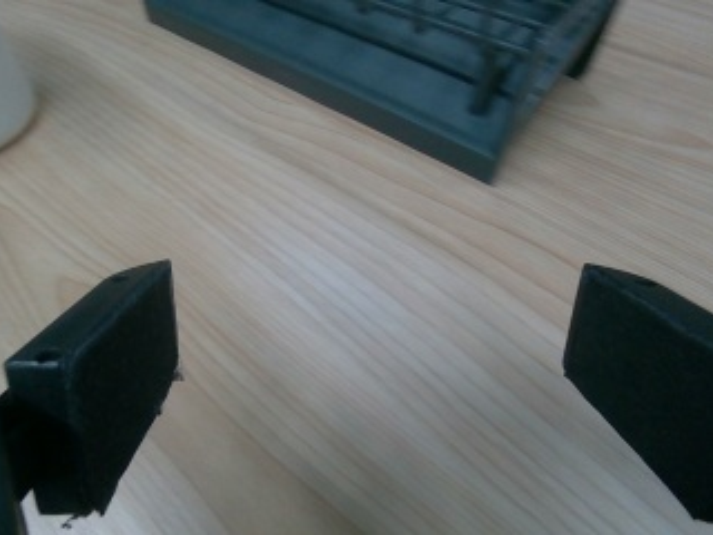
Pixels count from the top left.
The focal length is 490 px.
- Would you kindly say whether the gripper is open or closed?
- The gripper is open.
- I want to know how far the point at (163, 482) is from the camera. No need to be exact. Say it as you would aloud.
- One hundred thirty-one millimetres
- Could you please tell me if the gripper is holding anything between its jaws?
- No, there is nothing between the gripper's jaws.
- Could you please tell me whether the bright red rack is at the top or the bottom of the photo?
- It's at the top, but it's dark grey-green, not red.
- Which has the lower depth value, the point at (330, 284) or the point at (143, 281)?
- The point at (143, 281)
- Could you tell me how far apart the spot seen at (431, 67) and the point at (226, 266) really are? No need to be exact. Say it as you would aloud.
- One hundred twenty-seven millimetres
